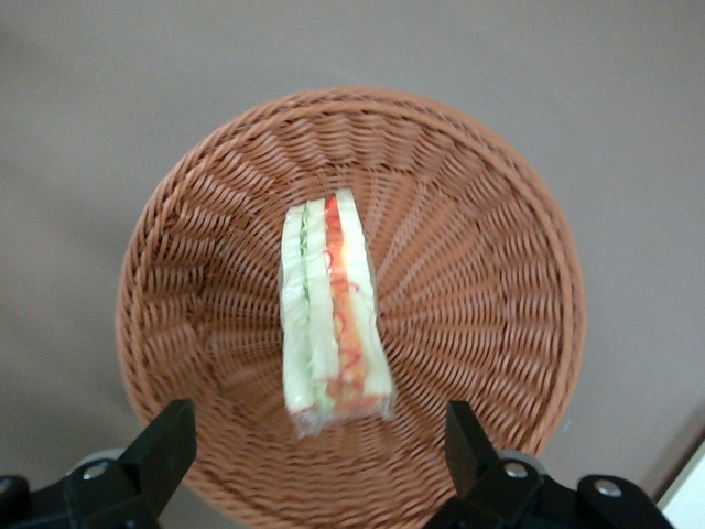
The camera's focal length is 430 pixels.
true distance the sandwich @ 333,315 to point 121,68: 23.4 centimetres
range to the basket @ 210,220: 28.5 centimetres
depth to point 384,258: 30.1 centimetres
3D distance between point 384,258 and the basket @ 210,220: 12.1 centimetres
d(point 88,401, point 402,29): 35.6 centimetres
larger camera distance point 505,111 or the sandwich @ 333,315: Point 505,111
